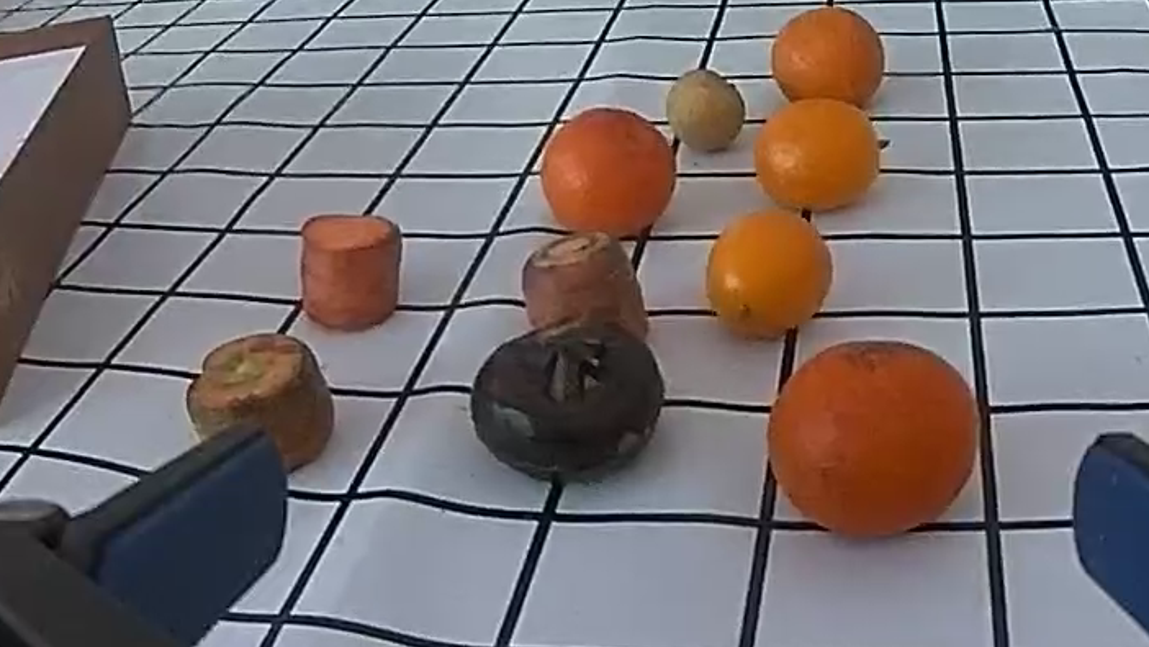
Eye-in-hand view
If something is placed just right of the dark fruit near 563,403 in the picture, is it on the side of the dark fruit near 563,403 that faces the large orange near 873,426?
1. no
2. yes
2

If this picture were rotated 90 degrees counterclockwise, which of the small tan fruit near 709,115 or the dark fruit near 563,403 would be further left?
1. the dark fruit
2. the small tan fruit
2

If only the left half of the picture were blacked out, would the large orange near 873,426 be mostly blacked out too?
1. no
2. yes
1

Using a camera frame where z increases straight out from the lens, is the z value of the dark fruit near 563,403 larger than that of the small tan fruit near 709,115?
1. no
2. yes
1

